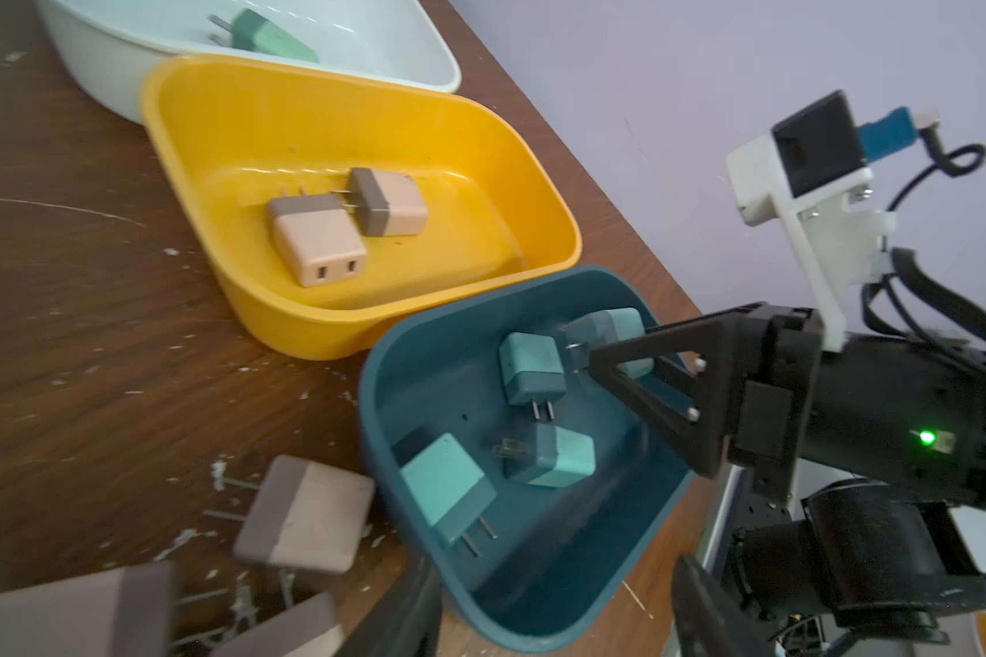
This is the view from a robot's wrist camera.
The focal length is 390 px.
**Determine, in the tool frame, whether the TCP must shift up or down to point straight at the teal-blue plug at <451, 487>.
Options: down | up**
down

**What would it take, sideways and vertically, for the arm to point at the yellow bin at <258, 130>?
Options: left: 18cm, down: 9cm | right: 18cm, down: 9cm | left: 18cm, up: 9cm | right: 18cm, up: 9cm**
left: 18cm, up: 9cm

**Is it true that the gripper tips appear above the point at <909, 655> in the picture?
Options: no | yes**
yes

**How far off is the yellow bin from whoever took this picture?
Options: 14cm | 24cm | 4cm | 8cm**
24cm

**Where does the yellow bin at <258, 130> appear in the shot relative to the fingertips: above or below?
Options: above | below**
above

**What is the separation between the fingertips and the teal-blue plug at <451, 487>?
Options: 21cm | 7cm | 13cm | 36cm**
13cm

